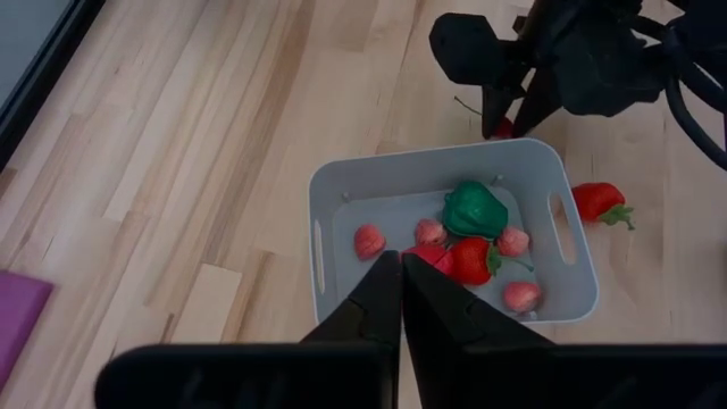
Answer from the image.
For my lab report, what is the width of the green pepper at 475,214?
=> About 2.1 inches
